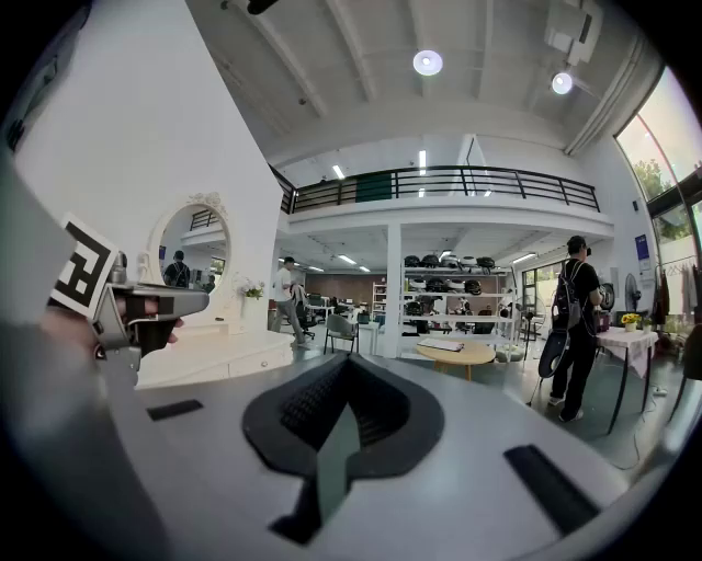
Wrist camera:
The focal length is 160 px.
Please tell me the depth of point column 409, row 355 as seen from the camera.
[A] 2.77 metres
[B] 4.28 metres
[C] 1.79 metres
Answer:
A
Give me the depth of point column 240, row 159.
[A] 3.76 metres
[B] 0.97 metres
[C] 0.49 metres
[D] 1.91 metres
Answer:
B
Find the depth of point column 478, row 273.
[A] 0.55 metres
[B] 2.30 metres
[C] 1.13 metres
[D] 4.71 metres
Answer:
B
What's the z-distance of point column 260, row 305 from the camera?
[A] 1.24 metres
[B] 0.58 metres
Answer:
A
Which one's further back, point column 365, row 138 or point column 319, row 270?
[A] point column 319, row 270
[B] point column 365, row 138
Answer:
A
